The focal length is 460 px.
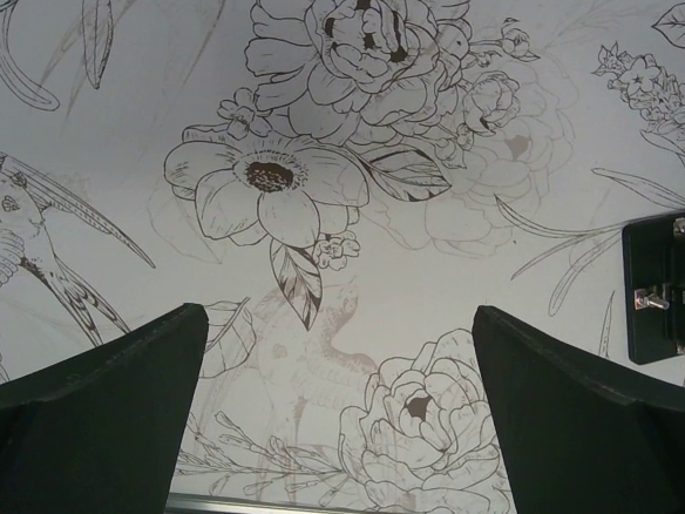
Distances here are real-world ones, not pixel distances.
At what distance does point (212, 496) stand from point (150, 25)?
9.89 inches

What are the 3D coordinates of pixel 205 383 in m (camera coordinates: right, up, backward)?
(-0.074, -0.068, -0.248)

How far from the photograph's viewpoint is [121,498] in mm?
94

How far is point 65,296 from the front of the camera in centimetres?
23.0

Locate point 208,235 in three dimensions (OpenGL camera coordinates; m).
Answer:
(-0.068, 0.011, -0.232)

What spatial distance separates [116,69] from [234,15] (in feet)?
0.20

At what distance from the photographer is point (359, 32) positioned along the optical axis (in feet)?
0.72

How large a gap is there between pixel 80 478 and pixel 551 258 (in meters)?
0.24

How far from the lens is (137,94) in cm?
21.5

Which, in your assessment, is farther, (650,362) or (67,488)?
(650,362)

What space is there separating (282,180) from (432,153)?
0.08 meters

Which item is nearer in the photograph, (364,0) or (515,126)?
(364,0)

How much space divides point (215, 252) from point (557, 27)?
0.678ft

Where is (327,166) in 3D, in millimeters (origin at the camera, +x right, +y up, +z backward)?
(-7, 46, -231)

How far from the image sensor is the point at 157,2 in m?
0.21

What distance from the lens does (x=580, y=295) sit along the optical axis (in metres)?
0.26

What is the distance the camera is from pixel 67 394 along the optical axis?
0.251ft

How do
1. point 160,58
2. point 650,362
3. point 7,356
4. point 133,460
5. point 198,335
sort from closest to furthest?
point 133,460 → point 198,335 → point 160,58 → point 7,356 → point 650,362

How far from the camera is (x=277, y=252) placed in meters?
0.24

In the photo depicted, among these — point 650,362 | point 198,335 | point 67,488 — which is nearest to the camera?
point 67,488

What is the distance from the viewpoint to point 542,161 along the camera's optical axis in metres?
0.24

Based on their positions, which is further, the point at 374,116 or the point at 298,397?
the point at 298,397

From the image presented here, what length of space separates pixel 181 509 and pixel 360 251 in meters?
0.18
